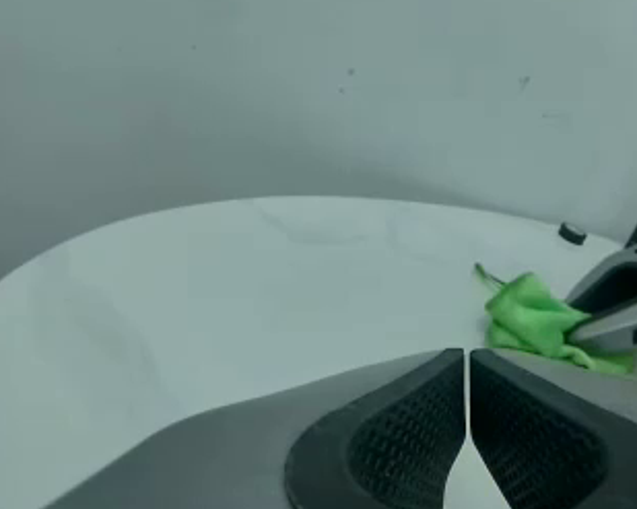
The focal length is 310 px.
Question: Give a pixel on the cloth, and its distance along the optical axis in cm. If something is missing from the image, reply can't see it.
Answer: (x=534, y=316), 19.5 centimeters

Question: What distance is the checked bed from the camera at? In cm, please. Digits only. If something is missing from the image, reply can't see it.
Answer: can't see it

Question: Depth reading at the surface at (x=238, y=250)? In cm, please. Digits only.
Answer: 28.7

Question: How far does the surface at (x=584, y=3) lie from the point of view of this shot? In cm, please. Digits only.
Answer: 24.3

